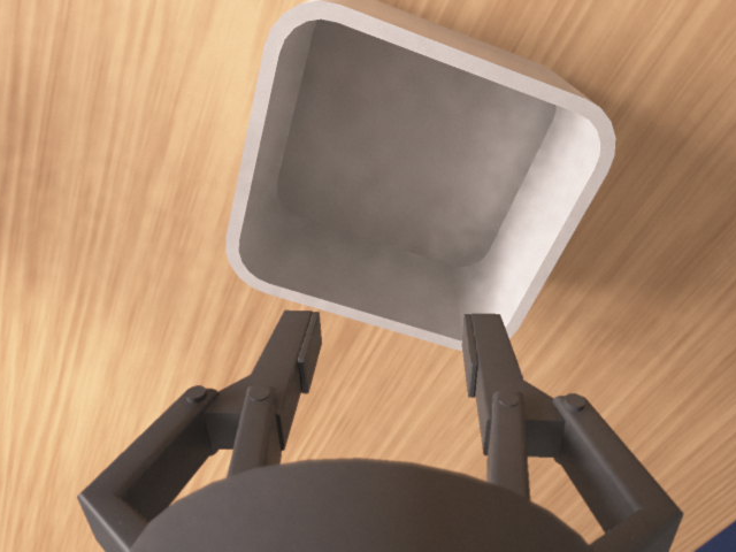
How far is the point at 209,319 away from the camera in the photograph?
372 mm

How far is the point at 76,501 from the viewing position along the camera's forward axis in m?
0.486

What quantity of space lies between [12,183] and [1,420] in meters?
0.215

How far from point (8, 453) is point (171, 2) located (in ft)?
1.292

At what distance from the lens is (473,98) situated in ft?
0.918

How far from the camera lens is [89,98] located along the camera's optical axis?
11.84 inches

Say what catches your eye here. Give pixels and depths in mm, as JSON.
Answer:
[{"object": "bin", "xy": [408, 171], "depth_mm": 303}]

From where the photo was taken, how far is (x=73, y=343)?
0.392 meters

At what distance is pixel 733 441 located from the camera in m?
0.394

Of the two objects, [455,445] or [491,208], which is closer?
[491,208]

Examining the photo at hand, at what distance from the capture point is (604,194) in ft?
0.996

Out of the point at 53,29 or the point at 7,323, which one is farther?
the point at 7,323

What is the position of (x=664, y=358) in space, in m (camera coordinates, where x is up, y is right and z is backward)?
(-0.058, 0.208, -0.359)

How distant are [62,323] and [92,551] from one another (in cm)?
27.4

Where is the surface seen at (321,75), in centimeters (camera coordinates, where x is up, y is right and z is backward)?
(10.6, -2.4, -28.1)

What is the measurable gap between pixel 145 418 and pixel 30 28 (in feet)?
0.910

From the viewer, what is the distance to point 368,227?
0.323 meters
